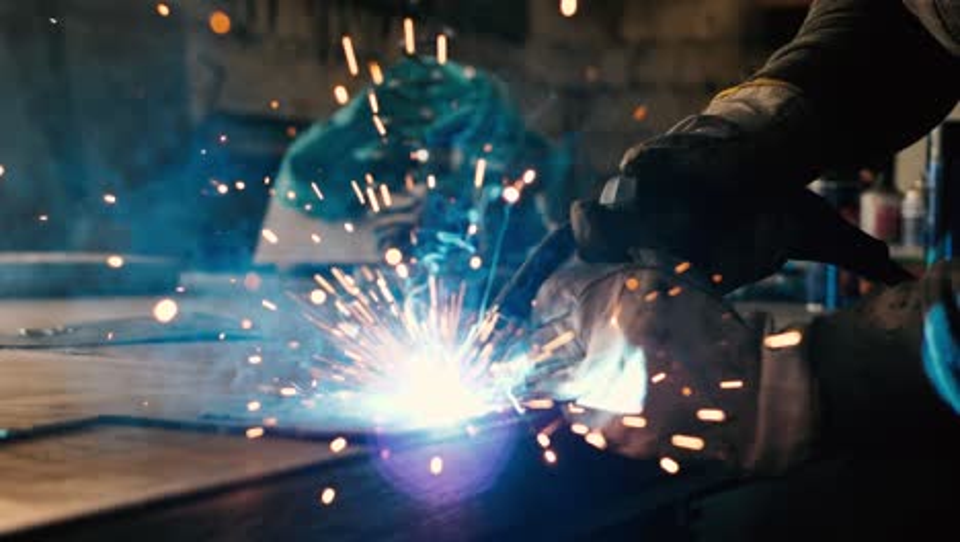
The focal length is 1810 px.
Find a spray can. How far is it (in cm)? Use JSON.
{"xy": [913, 218], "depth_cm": 347.2}
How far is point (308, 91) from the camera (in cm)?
512.2
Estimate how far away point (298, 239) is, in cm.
468.8
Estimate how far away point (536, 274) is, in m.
2.089
